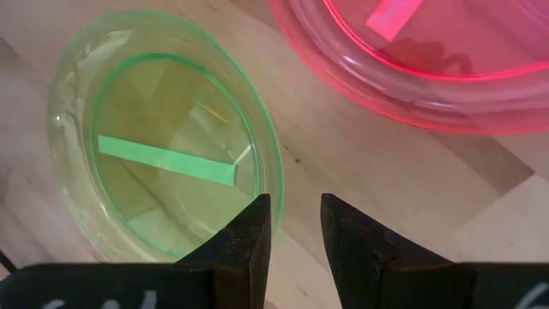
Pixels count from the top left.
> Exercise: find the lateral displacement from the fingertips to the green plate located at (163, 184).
left by 78 mm
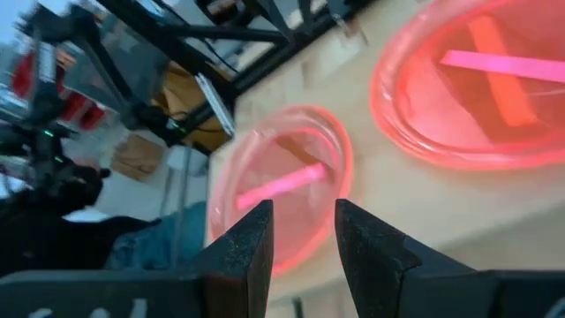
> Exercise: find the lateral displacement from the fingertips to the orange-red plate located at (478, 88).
right by 123 mm
